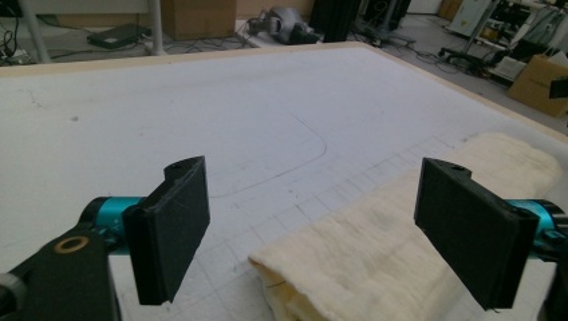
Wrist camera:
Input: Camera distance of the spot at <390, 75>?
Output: 0.484 m
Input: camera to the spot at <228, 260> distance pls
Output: 0.168 m
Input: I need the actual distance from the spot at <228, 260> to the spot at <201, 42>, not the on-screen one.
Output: 2.340 m
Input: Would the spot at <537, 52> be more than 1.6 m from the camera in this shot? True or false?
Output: true
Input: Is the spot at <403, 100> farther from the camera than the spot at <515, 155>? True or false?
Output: true
